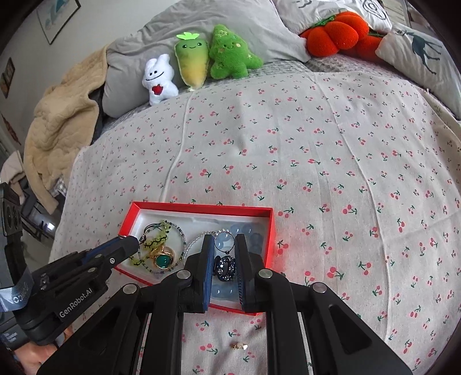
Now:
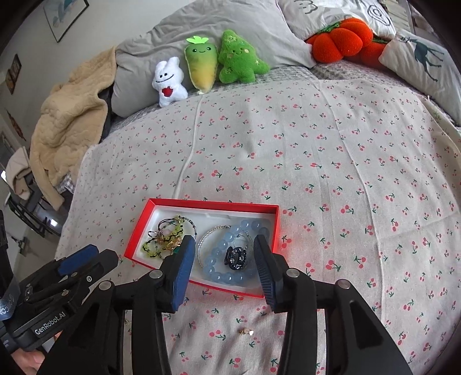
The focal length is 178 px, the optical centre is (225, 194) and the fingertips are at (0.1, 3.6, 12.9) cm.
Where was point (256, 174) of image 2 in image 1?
[248, 173]
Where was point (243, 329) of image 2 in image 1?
[236, 343]
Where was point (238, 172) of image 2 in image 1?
[228, 170]
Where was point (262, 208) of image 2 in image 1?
[253, 212]
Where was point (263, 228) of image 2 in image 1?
[255, 233]
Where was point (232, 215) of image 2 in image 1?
[221, 219]
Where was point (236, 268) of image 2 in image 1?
[225, 279]
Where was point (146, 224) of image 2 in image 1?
[130, 230]
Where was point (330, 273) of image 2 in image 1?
[331, 281]
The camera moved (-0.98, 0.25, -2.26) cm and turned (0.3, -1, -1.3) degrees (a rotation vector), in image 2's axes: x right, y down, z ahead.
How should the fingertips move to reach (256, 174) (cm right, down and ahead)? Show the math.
Match in image 1: (248, 173)
Lens distortion: small
Corrected for the turn = (248, 173) rotated by (-0.3, 1, 1.3) degrees = (252, 174)
Disparity in x = 252 − 256 = -4 px, too small to triangulate
Depth by eye ≈ 25.7 cm
Right of the camera = (x − centre x) × depth / focal length = (256 − 225) × 25.7 / 178 = 4.5 cm
Down from the camera = (y − centre y) × depth / focal length = (174 − 194) × 25.7 / 178 = -2.9 cm
Offset = (right, down, depth) − fingertips = (4.5, -2.9, 25.7) − (0.1, 3.6, 12.9) = (4.4, -6.5, 12.8) cm
Between the fingers? no
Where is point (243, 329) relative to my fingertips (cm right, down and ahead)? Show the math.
Match in image 1: (236, 343)
Lens distortion: too large to triangulate
Depth by eye ≈ 15.3 cm
Right of the camera ≈ 1.9 cm
Down from the camera ≈ 14.7 cm
Offset = (right, down, depth) − fingertips = (1.9, 14.7, 15.3) − (0.1, 3.6, 12.9) = (1.8, 11.1, 2.4) cm
Between the fingers? no
